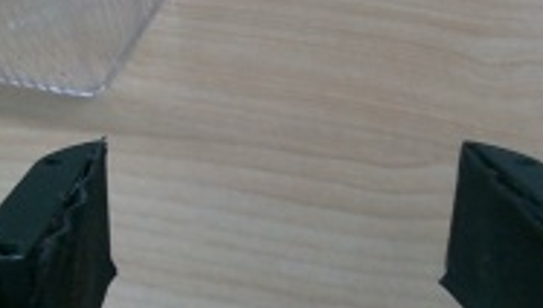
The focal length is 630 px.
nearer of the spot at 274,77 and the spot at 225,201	The spot at 225,201.
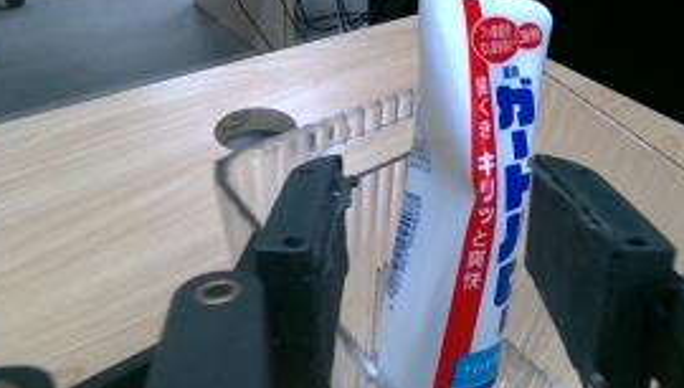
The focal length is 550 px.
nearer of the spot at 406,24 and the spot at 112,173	The spot at 112,173.
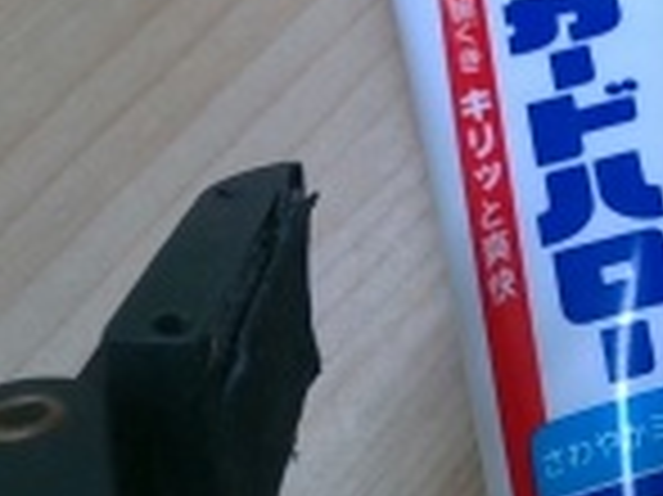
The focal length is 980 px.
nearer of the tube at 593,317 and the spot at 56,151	The tube at 593,317.
